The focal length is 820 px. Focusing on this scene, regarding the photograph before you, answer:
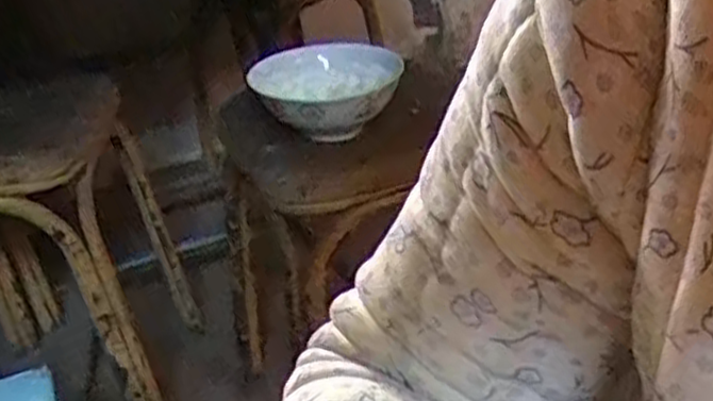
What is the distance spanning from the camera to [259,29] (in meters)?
1.360

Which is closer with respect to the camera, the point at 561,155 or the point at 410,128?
the point at 561,155

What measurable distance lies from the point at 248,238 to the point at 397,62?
36.5 centimetres

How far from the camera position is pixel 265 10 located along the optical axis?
1322 millimetres

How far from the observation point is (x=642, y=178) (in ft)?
0.821

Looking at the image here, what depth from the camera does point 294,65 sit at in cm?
85.2

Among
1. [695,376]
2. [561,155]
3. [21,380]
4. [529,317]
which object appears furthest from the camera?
[21,380]

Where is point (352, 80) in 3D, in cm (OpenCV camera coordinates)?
(-0.4, -12.7, 86.6)

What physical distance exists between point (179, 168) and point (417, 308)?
1399mm

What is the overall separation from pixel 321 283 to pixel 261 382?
0.431m

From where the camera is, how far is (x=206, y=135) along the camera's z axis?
172.1cm

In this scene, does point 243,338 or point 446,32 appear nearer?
point 243,338

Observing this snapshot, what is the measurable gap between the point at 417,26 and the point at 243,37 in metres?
0.607

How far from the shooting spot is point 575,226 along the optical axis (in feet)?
0.934

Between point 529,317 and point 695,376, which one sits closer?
point 695,376

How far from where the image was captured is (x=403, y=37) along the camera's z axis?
1808 millimetres

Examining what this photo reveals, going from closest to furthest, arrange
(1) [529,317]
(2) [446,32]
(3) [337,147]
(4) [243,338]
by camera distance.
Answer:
(1) [529,317]
(3) [337,147]
(4) [243,338]
(2) [446,32]

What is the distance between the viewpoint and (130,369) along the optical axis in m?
1.026

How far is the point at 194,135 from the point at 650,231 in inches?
57.56

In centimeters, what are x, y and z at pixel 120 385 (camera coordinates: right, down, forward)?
(-29.4, 23.1, 102.0)

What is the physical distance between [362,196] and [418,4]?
111.9 cm

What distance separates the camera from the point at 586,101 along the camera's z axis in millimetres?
252

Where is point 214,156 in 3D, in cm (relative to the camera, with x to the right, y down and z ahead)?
(-30.9, -9.5, 178.2)
